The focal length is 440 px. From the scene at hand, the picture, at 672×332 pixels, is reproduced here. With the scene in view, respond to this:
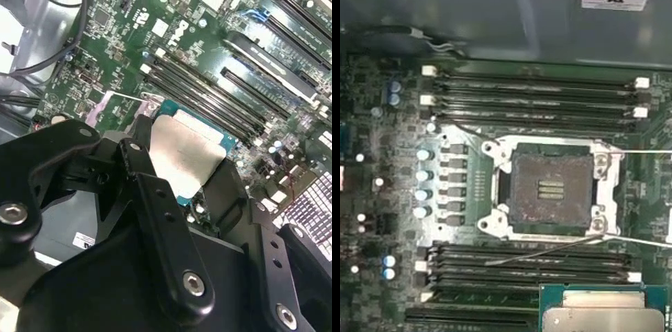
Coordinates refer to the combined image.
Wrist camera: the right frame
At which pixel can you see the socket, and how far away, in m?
[552, 192], 0.315 m

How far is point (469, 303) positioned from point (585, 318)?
0.193m

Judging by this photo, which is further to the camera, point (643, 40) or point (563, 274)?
point (563, 274)

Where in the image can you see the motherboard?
[375, 247]

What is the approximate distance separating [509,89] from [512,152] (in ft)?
0.150

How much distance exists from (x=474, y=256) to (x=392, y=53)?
6.20 inches

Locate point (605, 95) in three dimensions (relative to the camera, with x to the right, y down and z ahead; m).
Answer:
(0.072, -0.052, 0.312)

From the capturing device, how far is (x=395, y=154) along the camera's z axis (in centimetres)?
33.5

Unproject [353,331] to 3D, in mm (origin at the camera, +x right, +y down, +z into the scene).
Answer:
(-111, 122, 335)

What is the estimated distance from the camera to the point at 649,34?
24.3cm

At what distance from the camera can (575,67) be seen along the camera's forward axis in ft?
1.040

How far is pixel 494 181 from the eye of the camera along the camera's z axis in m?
0.320

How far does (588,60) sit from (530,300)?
17.9 cm

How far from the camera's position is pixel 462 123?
0.328m

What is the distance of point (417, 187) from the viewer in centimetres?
33.1

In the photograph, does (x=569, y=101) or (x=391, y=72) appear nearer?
(x=569, y=101)

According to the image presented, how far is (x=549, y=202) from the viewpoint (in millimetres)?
315

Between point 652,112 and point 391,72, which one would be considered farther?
point 391,72

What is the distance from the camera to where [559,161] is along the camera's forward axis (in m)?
0.315
